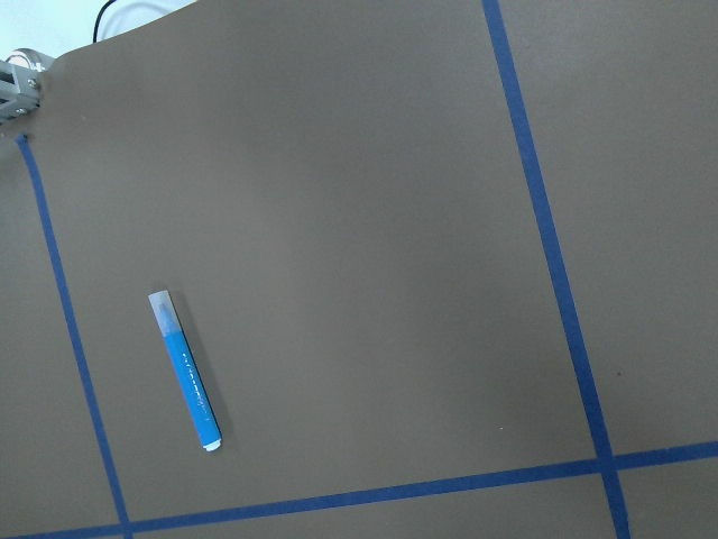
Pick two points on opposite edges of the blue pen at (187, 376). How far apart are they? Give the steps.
Physical size ≈ 13.3 cm
Edge pixels: (157, 291), (214, 449)
Size in pixels = √((214 − 157)² + (449 − 291)²) = 168 px
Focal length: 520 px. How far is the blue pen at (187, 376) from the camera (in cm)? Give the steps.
Distance = focal length × physical size ÷ size in pixels = 520 × 13.3 ÷ 168 = 41.2 cm
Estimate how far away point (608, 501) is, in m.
0.343
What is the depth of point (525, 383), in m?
0.353
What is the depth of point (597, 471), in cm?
34.4
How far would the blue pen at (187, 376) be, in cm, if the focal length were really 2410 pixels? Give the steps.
Distance = focal length × physical size ÷ size in pixels = 2410 × 13.3 ÷ 168 = 190.8 cm
